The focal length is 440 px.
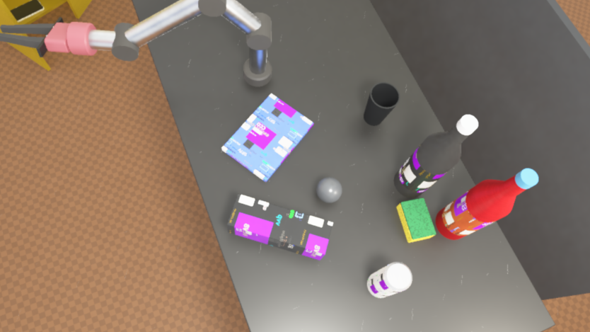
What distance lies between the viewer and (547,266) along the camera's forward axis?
128.1 centimetres

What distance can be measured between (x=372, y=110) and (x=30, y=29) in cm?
75.3

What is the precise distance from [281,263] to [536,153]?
29.65 inches

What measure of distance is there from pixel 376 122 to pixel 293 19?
365mm

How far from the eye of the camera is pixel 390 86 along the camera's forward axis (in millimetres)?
1012

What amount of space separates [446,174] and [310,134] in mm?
337

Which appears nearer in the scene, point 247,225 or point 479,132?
point 247,225

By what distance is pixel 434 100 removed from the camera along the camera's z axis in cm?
154.1

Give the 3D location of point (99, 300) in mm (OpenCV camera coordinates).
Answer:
(-710, 488, 1607)

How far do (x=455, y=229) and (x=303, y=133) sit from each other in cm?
39.5

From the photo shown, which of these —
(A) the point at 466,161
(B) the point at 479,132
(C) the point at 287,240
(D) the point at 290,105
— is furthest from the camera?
(A) the point at 466,161

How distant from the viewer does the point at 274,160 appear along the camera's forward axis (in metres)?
1.012

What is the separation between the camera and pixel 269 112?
1057 millimetres

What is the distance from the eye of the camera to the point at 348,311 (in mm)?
913

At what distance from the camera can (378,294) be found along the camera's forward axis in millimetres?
892

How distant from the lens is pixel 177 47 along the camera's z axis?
3.645ft

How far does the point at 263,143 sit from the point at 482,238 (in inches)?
21.34

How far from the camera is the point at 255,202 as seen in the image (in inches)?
35.84

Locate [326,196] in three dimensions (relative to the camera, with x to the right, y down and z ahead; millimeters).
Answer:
(68, 65, 954)

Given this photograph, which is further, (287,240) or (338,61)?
(338,61)

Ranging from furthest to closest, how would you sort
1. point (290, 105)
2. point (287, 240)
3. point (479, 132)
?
1. point (479, 132)
2. point (290, 105)
3. point (287, 240)

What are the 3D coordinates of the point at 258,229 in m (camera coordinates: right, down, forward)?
(-0.073, 0.128, 0.890)
